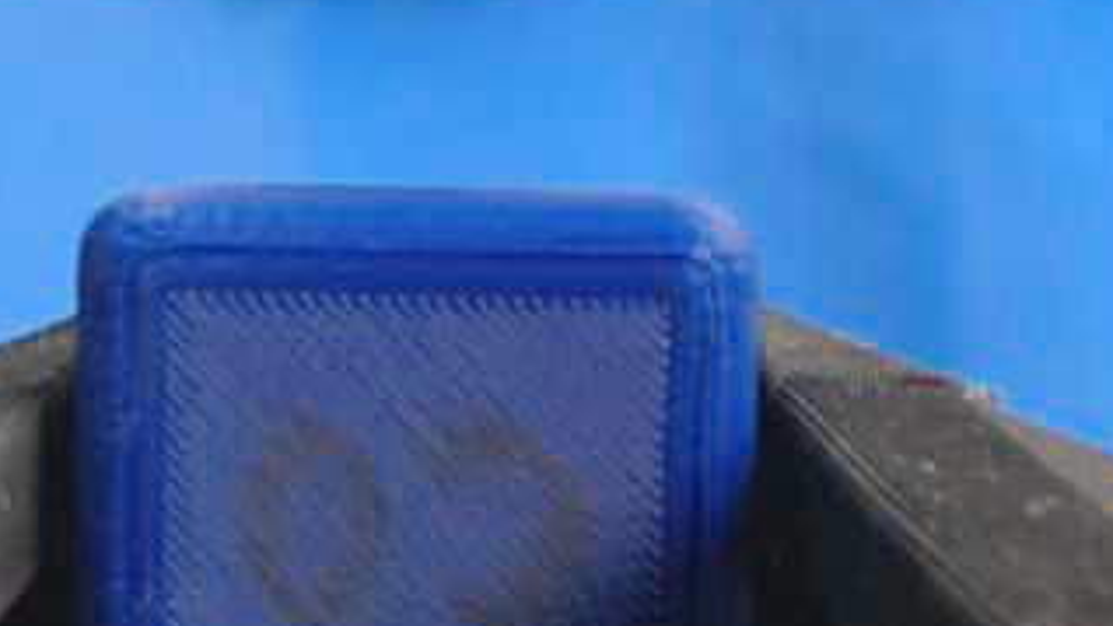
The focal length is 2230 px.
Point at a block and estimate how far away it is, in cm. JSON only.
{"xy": [414, 515], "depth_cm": 13.7}
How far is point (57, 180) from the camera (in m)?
0.55
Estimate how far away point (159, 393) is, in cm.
13.7
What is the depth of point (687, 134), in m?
0.57
